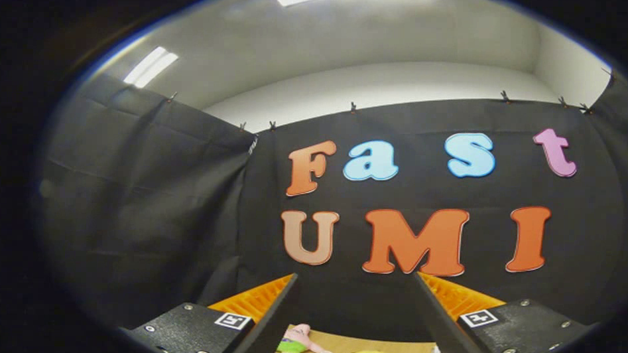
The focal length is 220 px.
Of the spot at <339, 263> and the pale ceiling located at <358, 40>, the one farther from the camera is the pale ceiling located at <358, 40>.
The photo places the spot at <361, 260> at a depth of 2.2 ft.
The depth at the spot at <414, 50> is 4.3 ft.
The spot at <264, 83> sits 6.2 ft from the camera.
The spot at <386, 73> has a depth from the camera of 4.7 ft.
